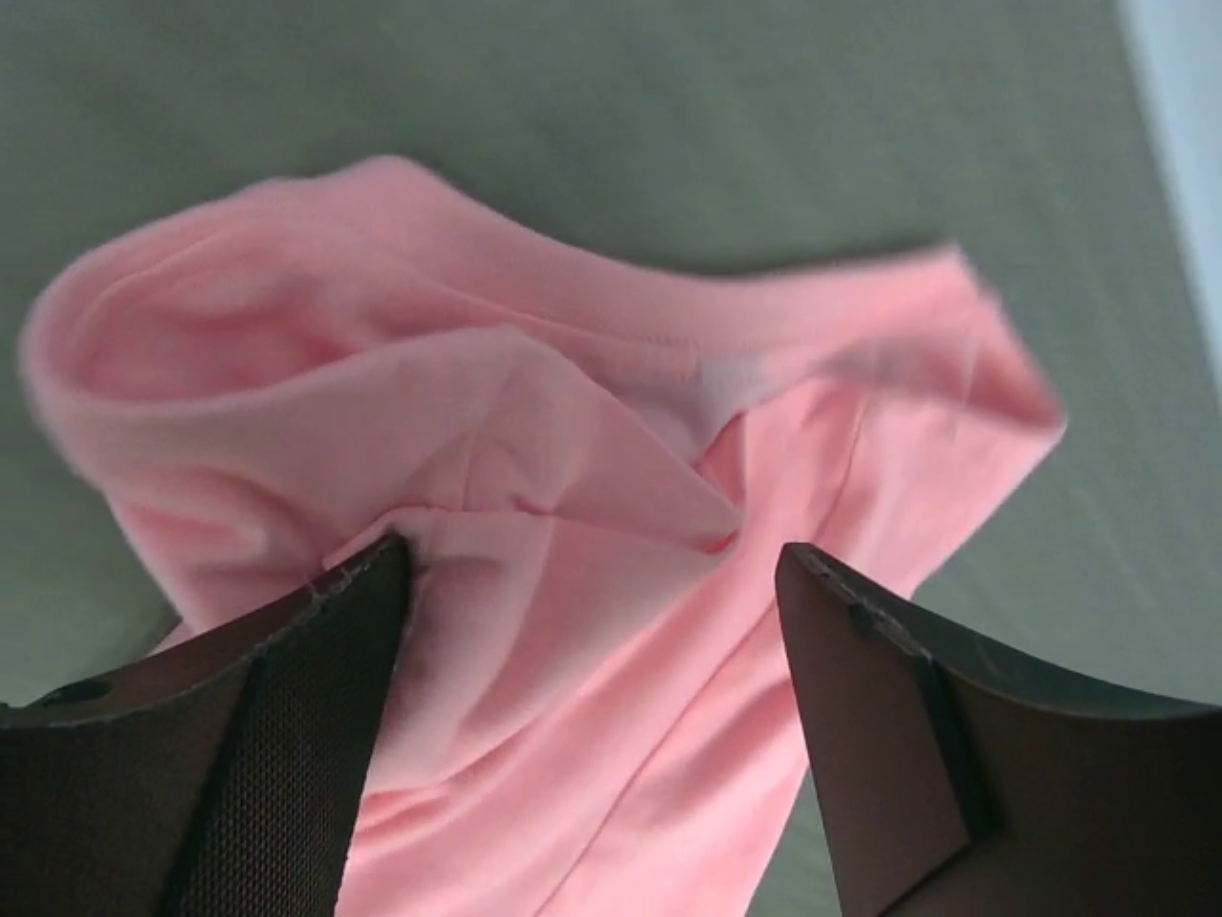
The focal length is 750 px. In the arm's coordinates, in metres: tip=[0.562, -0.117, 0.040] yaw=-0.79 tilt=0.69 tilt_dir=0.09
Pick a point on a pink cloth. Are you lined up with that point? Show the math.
Pink cloth: pixel (298, 367)
Going straight down, the gripper lands at: (578, 538)
Error right in the image ≈ -0.048 m
Error up in the image ≈ 0.039 m
Image right, in the arm's axes = (cos(yaw), sin(yaw)) = (cos(-0.79), sin(-0.79)) = (0.704, -0.710)
Image up, in the arm's axes = (-sin(yaw), cos(yaw)) = (0.710, 0.704)
Move = error right × image right + error up × image up = -0.048 × (0.704, -0.710) + 0.039 × (0.710, 0.704) = (-0.006, 0.062) m
Target = tip + move = (0.562, -0.117) + (-0.006, 0.062) = (0.556, -0.055) m
Length of the move = √((-0.006)² + 0.062²) = 0.062 m
Lined up (within 0.02 m)? 0.062 ≥ 0.02, so no
